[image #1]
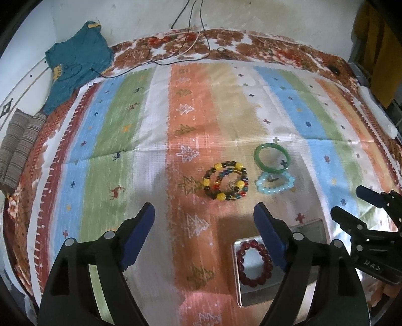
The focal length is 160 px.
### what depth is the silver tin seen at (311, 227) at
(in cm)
It's 17.5 cm away.

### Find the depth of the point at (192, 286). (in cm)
I'd estimate 17.0 cm.

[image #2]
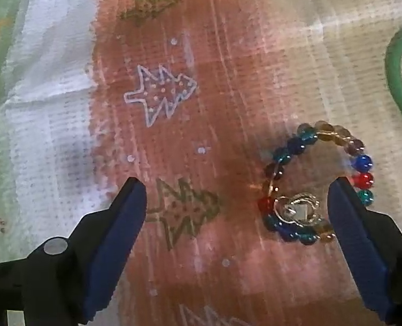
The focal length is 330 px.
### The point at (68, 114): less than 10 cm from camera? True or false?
False.

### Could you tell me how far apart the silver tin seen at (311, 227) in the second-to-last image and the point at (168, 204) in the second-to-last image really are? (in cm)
~23.0 cm

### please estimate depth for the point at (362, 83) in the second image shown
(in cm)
16.5 cm.

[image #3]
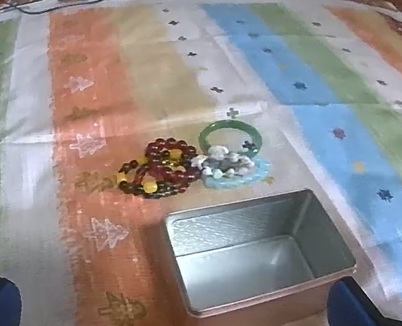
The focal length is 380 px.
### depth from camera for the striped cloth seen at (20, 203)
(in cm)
Depth: 35.7 cm.

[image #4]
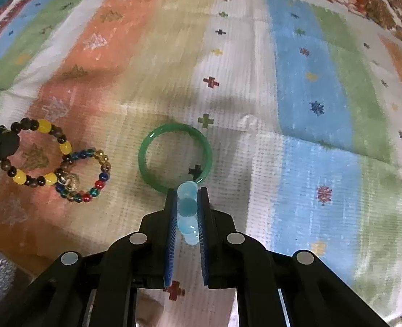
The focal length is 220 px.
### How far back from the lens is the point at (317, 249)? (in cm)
The depth is 19.6 cm.

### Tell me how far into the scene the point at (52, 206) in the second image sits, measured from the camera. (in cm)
The depth is 18.0 cm.

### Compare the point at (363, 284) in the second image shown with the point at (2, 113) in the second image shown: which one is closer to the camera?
The point at (363, 284) in the second image shown.

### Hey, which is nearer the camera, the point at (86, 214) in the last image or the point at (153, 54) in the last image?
That's the point at (86, 214) in the last image.

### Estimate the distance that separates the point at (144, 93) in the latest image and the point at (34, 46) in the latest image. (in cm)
~26.2 cm

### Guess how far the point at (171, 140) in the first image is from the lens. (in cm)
It's roughly 30.8 cm from the lens.

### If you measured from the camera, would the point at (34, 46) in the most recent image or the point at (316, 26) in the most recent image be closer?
The point at (34, 46) in the most recent image is closer.

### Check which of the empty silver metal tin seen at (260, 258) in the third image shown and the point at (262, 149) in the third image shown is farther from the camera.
The point at (262, 149) in the third image shown.

